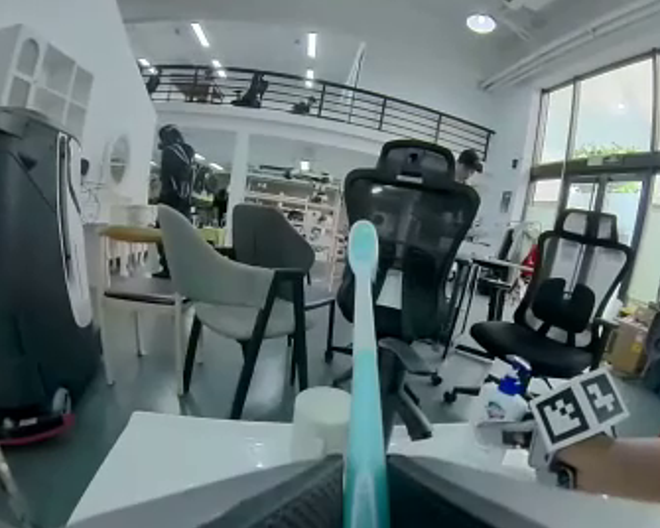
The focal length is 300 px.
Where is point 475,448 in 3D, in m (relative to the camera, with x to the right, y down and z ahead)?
(0.230, 0.290, 0.381)

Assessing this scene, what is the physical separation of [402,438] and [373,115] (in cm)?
643.6

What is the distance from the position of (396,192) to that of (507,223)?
16.605ft

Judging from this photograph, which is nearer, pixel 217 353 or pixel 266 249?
pixel 266 249

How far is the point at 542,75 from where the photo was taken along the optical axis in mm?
4438

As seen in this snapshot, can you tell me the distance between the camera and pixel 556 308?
126.5 cm

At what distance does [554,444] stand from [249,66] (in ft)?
23.436

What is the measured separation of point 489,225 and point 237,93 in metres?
5.736

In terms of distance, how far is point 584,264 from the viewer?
1.207m

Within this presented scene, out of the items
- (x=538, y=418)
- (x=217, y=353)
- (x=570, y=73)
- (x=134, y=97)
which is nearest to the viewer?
(x=538, y=418)

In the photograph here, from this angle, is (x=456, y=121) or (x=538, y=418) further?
(x=456, y=121)

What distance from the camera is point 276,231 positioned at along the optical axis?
3.899 ft

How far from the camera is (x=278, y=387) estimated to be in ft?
4.386

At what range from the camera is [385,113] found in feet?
19.103

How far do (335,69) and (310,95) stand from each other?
77.3 centimetres

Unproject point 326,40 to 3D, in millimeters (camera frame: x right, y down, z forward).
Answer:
(-160, -4631, 5552)

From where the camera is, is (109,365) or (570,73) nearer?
(109,365)

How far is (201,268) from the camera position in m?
0.816

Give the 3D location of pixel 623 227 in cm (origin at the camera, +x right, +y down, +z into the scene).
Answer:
(394.8, -65.1, 299.0)

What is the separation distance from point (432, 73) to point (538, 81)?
213.1cm

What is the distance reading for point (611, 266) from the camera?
1081 millimetres

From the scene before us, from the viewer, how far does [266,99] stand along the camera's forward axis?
5631mm

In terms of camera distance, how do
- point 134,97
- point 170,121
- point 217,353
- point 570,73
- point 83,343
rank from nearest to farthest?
point 83,343 → point 217,353 → point 134,97 → point 570,73 → point 170,121
